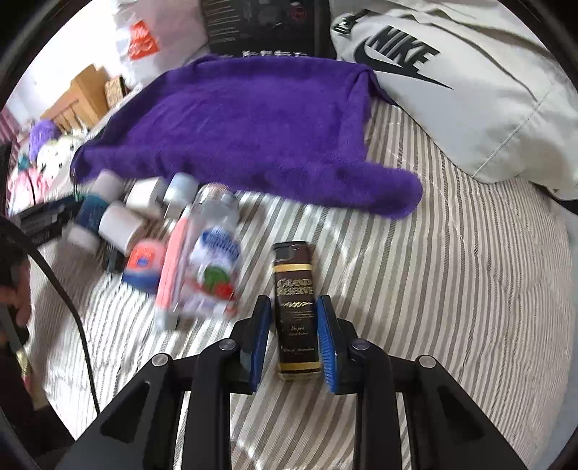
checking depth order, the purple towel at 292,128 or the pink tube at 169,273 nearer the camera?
When the purple towel at 292,128 and the pink tube at 169,273 are compared by distance to the camera, the closer is the pink tube.
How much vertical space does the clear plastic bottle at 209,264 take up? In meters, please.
The clear plastic bottle at 209,264 rises 0.029 m from the bed.
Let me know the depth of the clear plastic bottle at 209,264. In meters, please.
The distance between the camera and the clear plastic bottle at 209,264 comes out to 0.110 m.
